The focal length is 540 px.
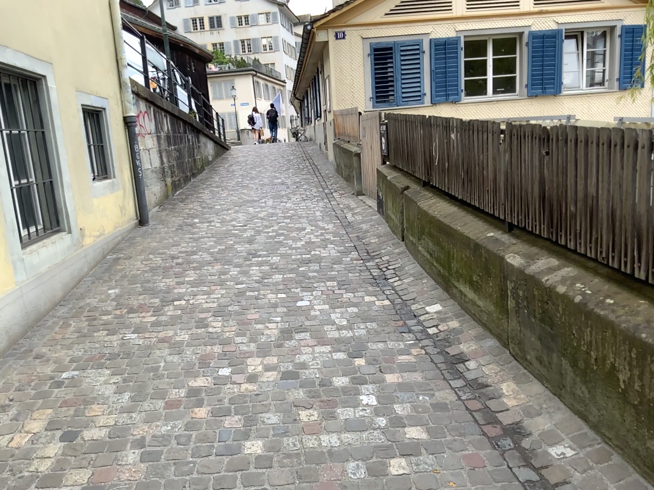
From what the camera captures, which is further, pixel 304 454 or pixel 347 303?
pixel 347 303

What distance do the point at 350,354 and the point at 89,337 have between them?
5.75 feet

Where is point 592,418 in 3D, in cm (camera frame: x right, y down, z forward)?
(115, 73, 229)

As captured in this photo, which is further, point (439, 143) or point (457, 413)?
point (439, 143)

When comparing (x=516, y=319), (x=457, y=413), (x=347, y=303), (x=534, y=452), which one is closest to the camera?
(x=534, y=452)

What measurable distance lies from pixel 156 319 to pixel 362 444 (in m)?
2.08

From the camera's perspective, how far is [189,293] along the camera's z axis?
14.6 feet

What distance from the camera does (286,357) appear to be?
3.22 metres

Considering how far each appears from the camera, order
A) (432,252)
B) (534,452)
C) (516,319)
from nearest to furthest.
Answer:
(534,452) < (516,319) < (432,252)

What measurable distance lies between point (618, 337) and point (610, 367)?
0.14m

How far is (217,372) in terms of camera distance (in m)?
3.05

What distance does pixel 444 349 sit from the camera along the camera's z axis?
3.20 metres

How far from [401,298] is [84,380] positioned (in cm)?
222

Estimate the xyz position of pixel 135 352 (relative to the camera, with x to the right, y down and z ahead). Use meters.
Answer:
(-1.15, 0.66, 3.35)

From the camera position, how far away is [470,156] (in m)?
3.69

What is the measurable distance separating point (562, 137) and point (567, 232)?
444 mm

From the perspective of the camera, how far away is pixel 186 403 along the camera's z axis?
2.74 metres

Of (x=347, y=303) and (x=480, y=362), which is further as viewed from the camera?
(x=347, y=303)

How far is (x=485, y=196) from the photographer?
11.4 feet

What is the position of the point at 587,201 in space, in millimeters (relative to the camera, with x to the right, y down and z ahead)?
(1182, -194, 2408)

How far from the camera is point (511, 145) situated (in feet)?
10.1

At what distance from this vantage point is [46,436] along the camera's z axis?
2.49 metres

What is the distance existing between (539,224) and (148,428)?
2.18 meters
